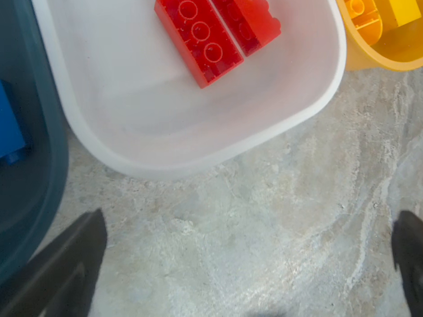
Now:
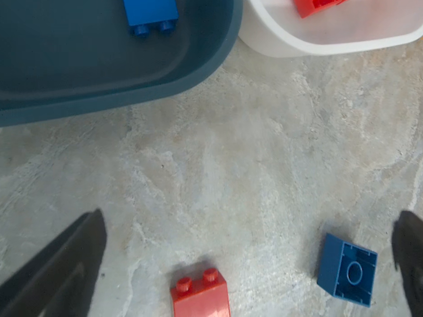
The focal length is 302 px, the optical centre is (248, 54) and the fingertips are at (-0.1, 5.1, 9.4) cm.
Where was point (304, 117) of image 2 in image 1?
[220, 203]
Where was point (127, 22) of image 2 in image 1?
out of view
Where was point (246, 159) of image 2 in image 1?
[149, 278]
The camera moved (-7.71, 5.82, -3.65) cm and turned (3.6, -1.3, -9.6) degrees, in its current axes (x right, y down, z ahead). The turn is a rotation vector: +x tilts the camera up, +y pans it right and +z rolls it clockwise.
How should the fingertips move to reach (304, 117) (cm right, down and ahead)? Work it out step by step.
Same point in image 1: (220, 203)
Lens distortion: small
With the camera's turn undone = (220, 203) rotated by (-3.6, 1.3, 9.6) degrees = (199, 220)
Parallax in x = 199 - 304 = -105 px
Pixels from centre = 199 - 248 = -49 px
Depth = (focal length * move right - pixels from centre * move ahead) / parallax = (302 * (-7.71) - (-49) * (-3.65)) / (-105) = (-2328.42 - 178.85) / (-105) = -2507.27 / (-105) = 23.9 cm
Right of the camera: about 4.5 cm
Down from the camera: about 4.7 cm
Offset = (right, down, depth) - fingertips = (4.5, 4.7, 23.9) - (-0.1, 5.1, 9.4) = (4.6, -0.4, 14.5) cm
If I closed now, would that point be between the fingertips? no
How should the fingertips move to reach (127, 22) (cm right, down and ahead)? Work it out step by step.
Same point in image 1: out of view, so can't triangulate
Depth by eye: about 18.9 cm
Right of the camera = (x - centre x) * depth / focal length = (127 - 248) * 18.9 / 302 = -7.6 cm
Down from the camera = (y - centre y) * depth / focal length = (22 - 54) * 18.9 / 302 = -2.0 cm
Offset = (right, down, depth) - fingertips = (-7.6, -2.0, 18.9) - (-0.1, 5.1, 9.4) = (-7.5, -7.1, 9.5) cm
If I closed now, would that point be between the fingertips? no
